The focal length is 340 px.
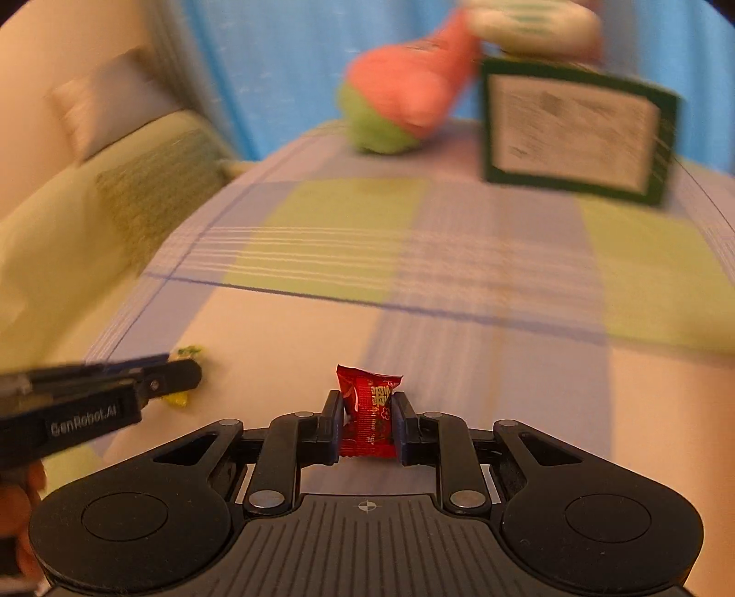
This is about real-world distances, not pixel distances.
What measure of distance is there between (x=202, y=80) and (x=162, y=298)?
114.6 cm

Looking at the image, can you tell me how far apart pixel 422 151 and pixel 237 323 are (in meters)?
0.291

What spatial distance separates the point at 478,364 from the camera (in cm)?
17.8

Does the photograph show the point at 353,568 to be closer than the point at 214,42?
Yes

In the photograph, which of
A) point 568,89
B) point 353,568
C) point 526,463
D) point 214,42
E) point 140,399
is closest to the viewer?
point 353,568

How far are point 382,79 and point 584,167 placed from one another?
23.2cm

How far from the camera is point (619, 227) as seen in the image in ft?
0.750

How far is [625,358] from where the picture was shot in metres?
0.157

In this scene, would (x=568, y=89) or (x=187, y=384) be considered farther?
(x=568, y=89)

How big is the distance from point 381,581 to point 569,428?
0.472ft

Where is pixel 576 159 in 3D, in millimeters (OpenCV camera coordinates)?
(192, -145, 248)

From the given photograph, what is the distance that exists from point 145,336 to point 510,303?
0.913 ft

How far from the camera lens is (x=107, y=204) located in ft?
2.693

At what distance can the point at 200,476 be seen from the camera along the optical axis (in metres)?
0.060

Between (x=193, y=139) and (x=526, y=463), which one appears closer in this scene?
(x=526, y=463)

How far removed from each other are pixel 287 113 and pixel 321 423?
3.617ft

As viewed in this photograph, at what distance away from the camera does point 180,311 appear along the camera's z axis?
0.846 feet

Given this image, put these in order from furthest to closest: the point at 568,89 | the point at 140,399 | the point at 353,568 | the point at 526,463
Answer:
the point at 568,89, the point at 140,399, the point at 526,463, the point at 353,568

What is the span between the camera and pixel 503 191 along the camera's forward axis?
28.7 cm

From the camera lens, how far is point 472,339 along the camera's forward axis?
0.623 ft

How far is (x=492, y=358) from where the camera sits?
0.585 ft

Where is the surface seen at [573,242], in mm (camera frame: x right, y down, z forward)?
(159, -58, 226)

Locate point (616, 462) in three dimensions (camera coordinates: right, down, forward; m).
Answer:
(0.121, 0.070, 0.124)
